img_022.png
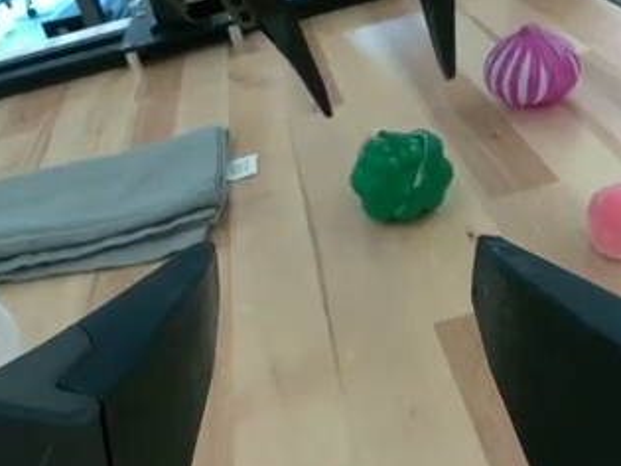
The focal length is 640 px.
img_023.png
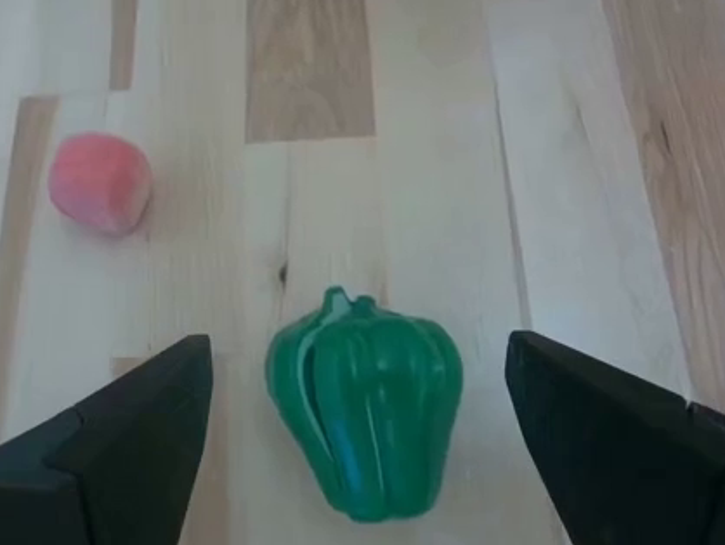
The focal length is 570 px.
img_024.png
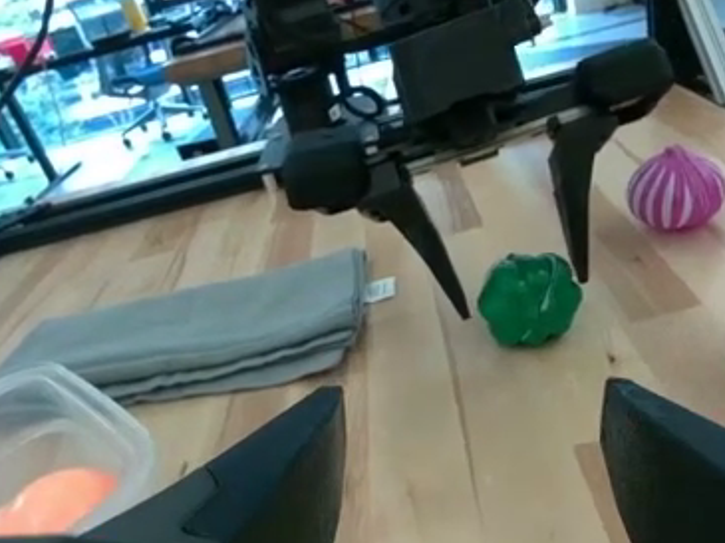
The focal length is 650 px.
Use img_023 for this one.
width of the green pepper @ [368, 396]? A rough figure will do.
5 centimetres.
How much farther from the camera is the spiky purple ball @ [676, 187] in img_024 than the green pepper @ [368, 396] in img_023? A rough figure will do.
24 centimetres.
